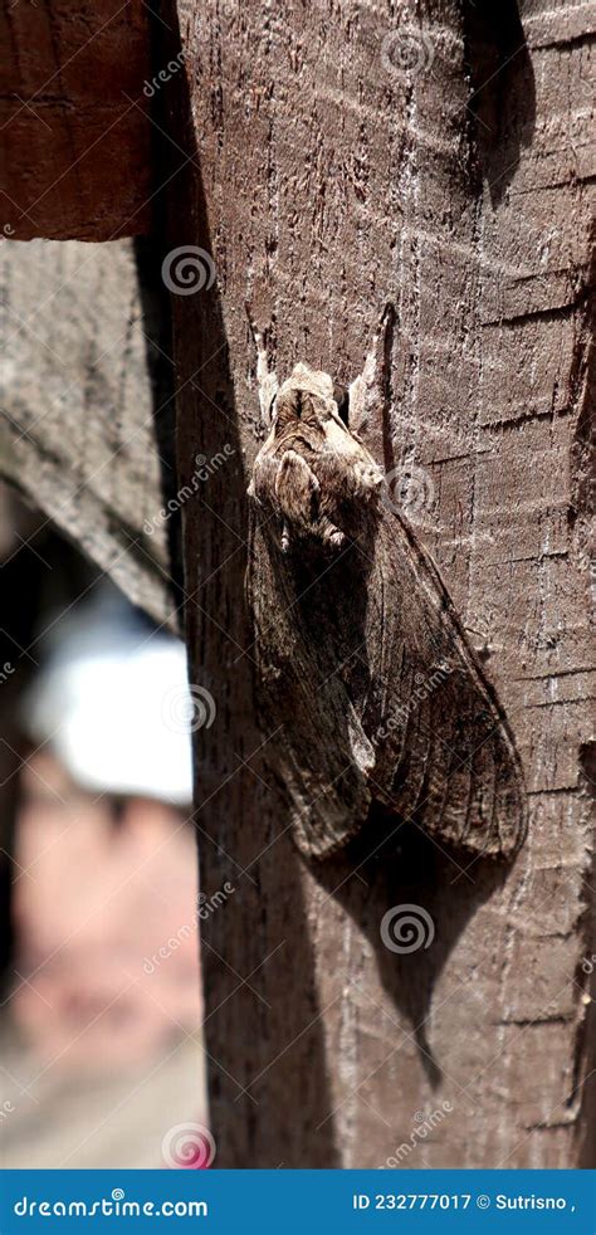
### Camera-to-camouflaged moth seen at (x=365, y=642) range? [m] Number only.
0.151

### What's the real length of the camouflaged moth seen at (x=365, y=642), longest dimension? [m] Number only.
0.047

